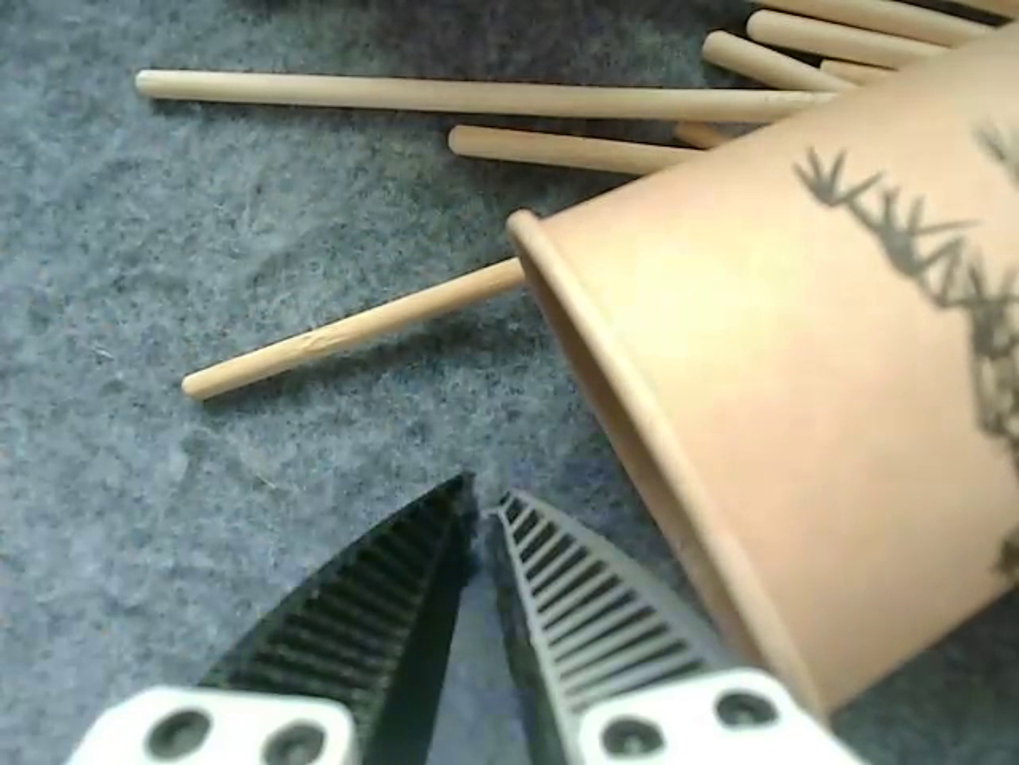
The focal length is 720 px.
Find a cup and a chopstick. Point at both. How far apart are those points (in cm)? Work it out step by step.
Cup: at (796, 400), depth ≈ 6.4 cm
Chopstick: at (352, 327), depth ≈ 13.6 cm
Difference across the image ≈ 5.6 cm
Depth difference = 13.6 − 6.4 = 7.2 cm
Distance = √(difference across the image² + depth difference²) = √(5.6² + 7.2²) = 9.1 cm
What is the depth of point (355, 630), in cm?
9.0
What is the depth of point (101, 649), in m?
0.142
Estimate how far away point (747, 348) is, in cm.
6.5
